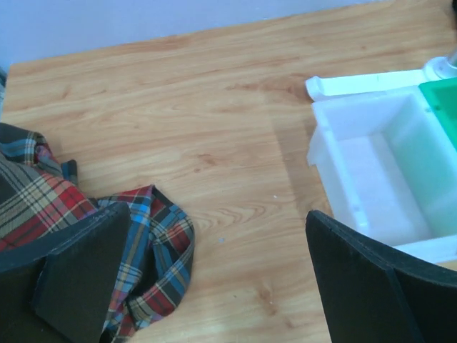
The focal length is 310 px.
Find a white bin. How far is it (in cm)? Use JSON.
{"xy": [405, 196], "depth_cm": 36.0}
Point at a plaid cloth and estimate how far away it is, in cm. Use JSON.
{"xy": [1, 196], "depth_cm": 26.1}
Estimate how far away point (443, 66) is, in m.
0.393
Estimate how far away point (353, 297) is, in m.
0.095
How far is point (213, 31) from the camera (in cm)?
50.1
